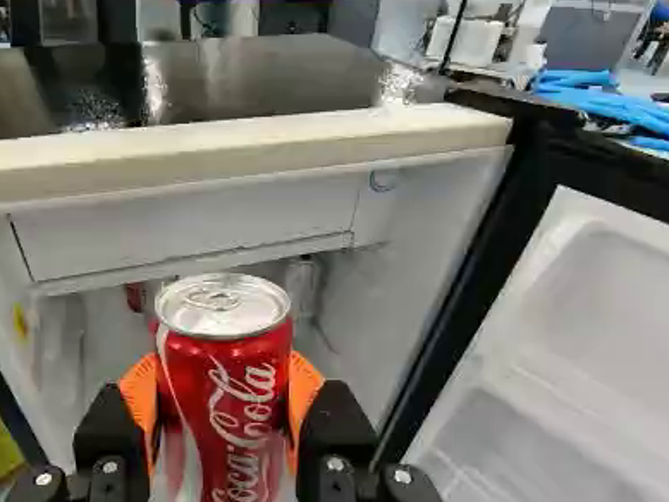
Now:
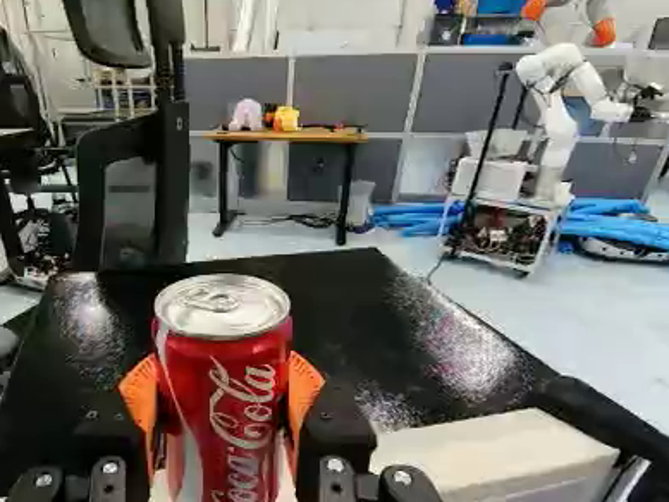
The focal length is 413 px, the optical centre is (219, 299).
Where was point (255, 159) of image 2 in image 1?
[221, 22]
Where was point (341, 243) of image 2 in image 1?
hidden
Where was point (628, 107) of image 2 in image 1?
out of view
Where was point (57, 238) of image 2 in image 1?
hidden
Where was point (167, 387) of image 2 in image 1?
on the gripper
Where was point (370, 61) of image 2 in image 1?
out of view
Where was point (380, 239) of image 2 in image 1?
hidden
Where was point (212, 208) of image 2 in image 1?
hidden
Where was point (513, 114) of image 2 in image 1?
out of view
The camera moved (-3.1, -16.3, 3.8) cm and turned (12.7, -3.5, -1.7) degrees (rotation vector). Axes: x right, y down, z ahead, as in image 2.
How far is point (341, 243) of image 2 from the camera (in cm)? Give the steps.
In image 1: hidden, so can't triangulate
Estimated depth ≈ 288.4 cm
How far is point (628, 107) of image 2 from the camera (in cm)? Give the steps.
In image 1: out of view, so can't triangulate
Estimated depth ≈ 193.0 cm
